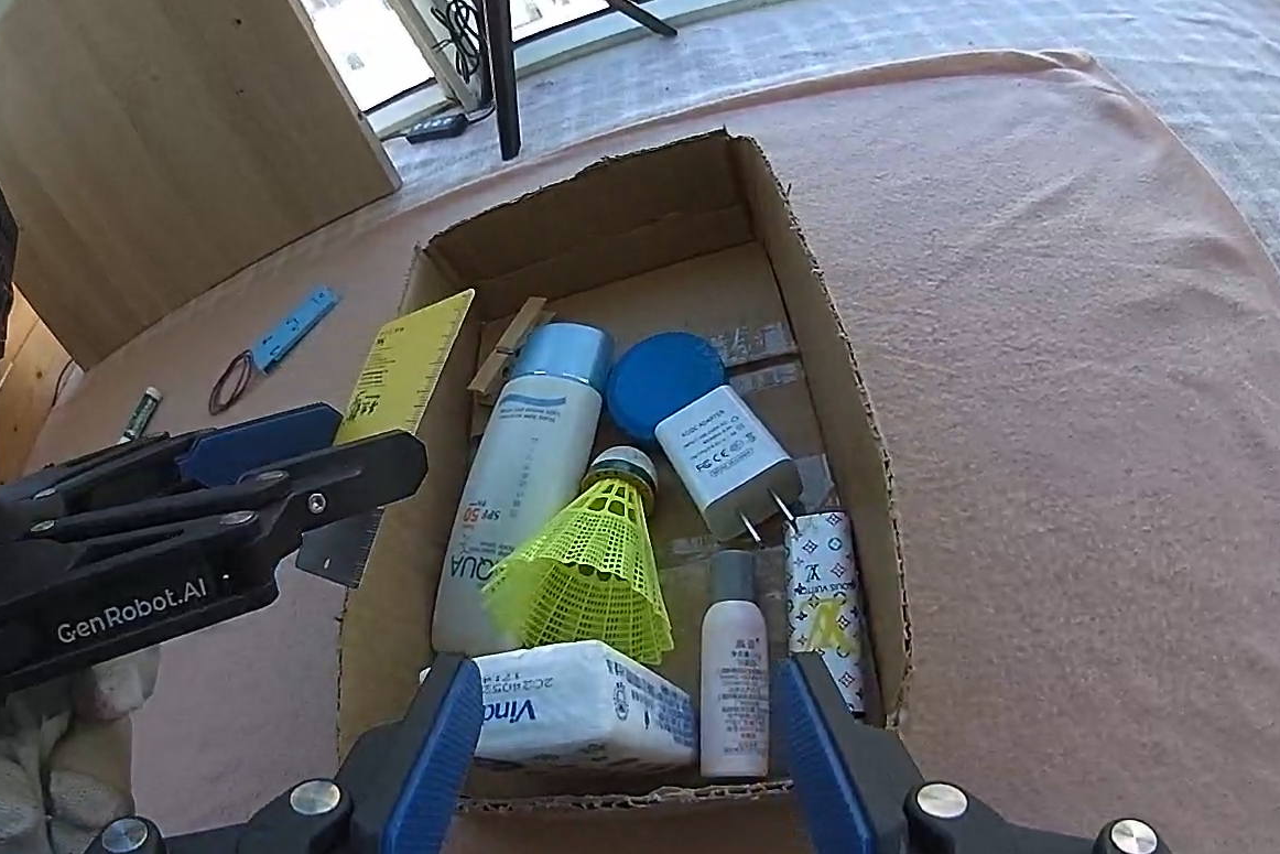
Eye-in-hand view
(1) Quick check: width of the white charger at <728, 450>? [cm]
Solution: 3.5 cm.
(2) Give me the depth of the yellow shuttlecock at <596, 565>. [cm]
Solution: 19.5 cm.
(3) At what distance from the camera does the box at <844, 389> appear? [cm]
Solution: 20.3 cm.
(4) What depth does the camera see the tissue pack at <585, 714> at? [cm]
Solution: 14.6 cm.
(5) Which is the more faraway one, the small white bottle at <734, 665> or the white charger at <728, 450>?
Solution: The white charger.
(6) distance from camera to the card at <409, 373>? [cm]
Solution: 20.3 cm.
